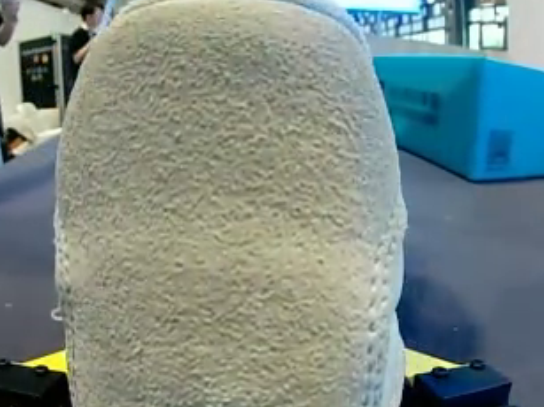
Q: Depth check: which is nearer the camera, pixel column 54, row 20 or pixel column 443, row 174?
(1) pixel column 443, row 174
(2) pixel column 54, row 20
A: 1
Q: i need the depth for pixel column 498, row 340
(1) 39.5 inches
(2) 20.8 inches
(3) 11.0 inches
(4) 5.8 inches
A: 4
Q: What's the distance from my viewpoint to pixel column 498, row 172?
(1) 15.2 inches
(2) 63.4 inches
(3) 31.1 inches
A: 1
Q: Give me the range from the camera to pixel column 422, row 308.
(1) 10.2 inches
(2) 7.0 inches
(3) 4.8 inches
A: 2
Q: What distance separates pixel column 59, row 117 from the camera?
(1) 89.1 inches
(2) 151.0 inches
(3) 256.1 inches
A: 2
